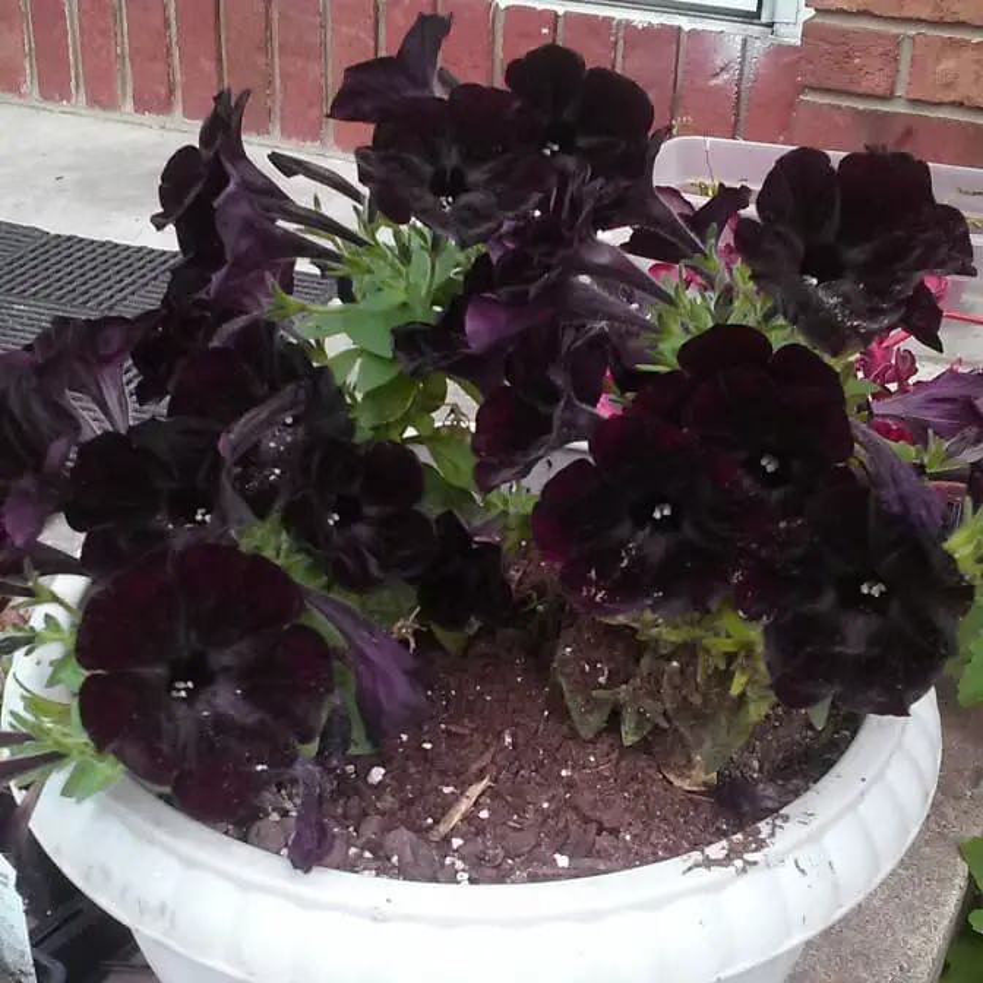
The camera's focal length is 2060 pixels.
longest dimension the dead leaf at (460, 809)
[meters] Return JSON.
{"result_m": 0.026}
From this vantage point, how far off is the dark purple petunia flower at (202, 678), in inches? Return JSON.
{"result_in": 21.4}
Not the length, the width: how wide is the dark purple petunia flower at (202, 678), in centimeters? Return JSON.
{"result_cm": 7.0}
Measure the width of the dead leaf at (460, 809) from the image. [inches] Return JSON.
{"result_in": 0.2}
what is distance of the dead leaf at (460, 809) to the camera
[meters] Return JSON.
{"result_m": 0.631}
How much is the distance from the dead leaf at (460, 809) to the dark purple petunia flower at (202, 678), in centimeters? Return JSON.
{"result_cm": 12.1}
